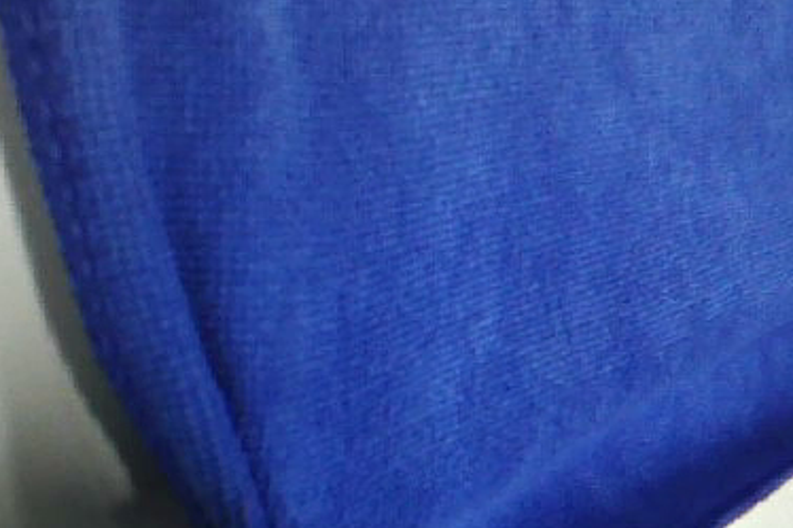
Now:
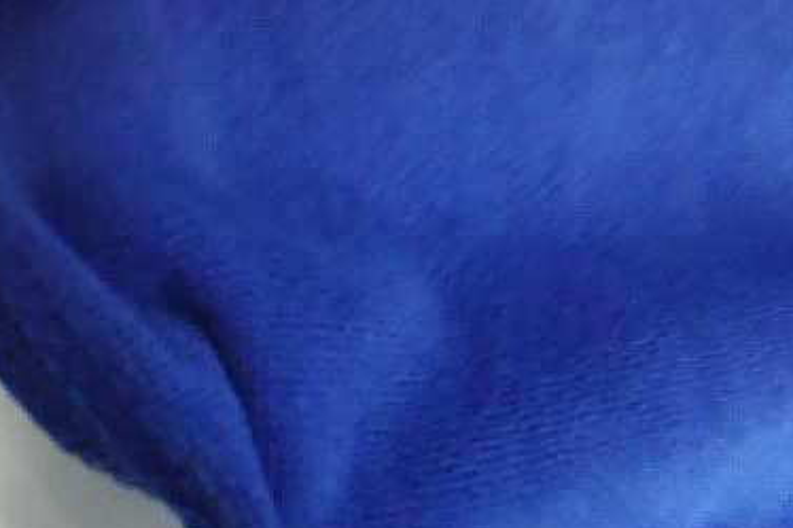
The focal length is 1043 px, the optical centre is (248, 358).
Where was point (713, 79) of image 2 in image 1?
out of view
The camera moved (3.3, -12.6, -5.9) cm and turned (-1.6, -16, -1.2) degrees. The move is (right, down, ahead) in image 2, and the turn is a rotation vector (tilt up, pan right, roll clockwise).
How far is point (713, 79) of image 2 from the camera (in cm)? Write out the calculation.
Match in image 1: out of view, so can't triangulate
Depth ≈ 18.0 cm
